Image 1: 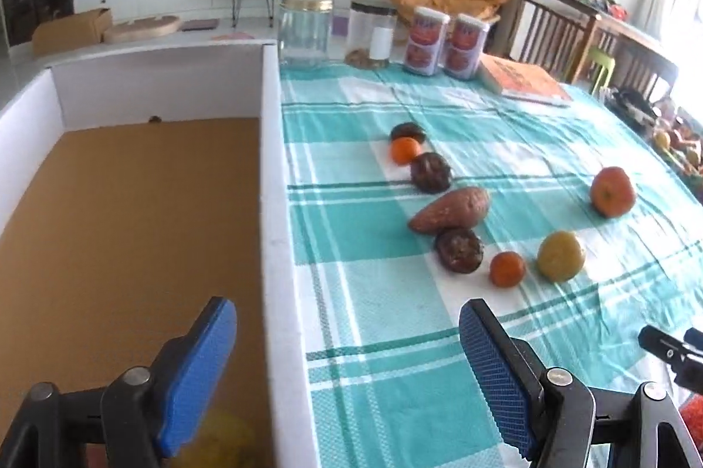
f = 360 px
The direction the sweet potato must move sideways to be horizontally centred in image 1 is left.
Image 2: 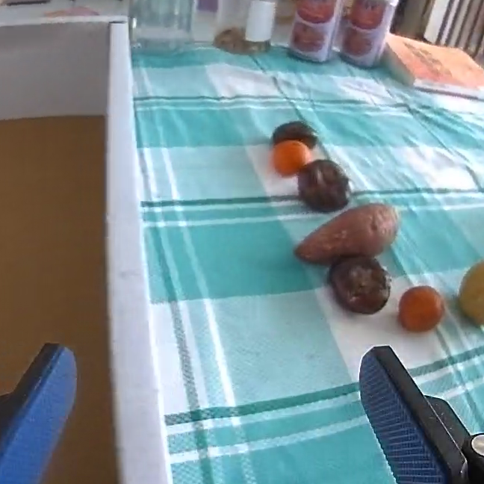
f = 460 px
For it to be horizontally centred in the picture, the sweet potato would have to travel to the left.
